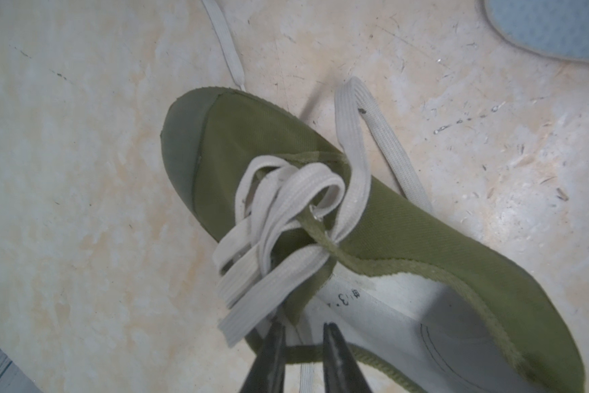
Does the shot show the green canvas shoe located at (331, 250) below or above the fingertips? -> above
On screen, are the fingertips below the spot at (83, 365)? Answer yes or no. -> no
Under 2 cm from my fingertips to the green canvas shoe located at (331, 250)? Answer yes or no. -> no
